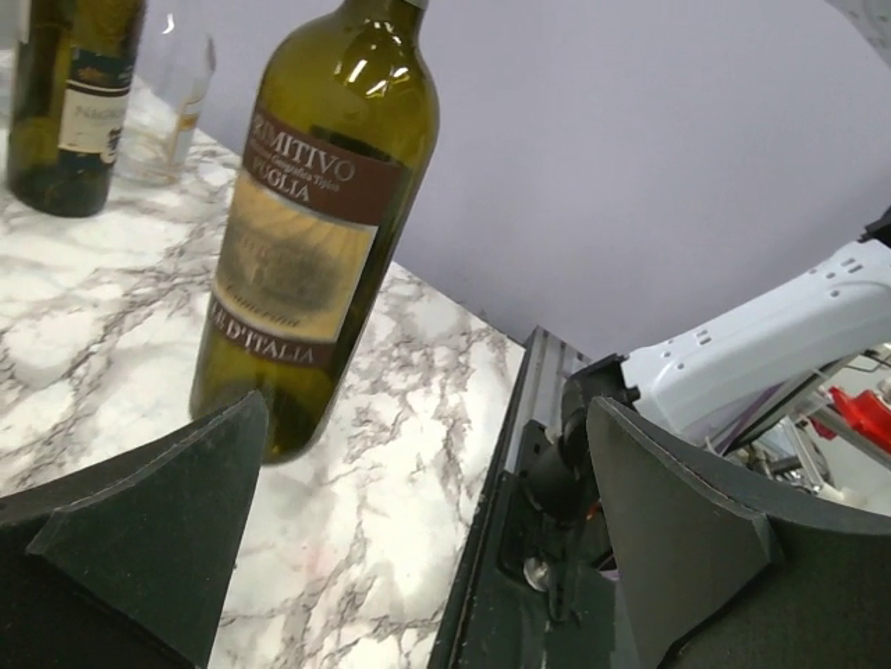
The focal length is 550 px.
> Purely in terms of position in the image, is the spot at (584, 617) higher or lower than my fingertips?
lower
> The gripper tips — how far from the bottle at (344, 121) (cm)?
11.2
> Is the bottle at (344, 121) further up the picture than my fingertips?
yes
